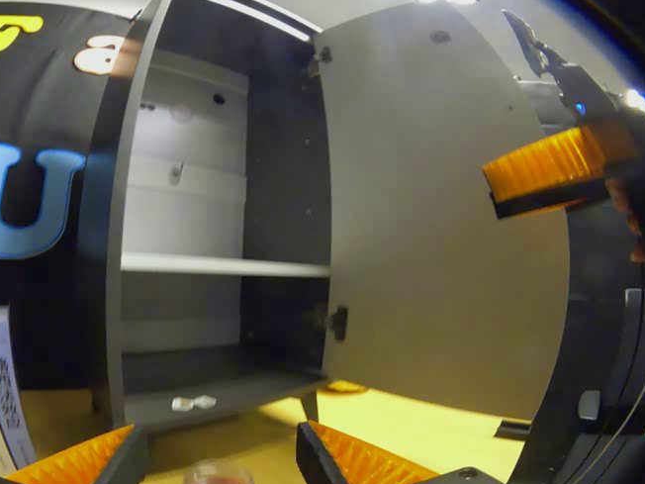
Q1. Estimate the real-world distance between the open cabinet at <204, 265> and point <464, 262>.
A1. Roughly 31.9 cm

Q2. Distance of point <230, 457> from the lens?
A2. Roughly 35.9 cm

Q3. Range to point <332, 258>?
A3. Roughly 52.6 cm

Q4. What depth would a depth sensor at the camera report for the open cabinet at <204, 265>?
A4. Roughly 32.3 cm

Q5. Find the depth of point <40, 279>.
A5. Roughly 45.3 cm

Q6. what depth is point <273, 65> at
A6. Roughly 70.0 cm

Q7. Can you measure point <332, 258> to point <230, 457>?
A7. Roughly 39.8 cm

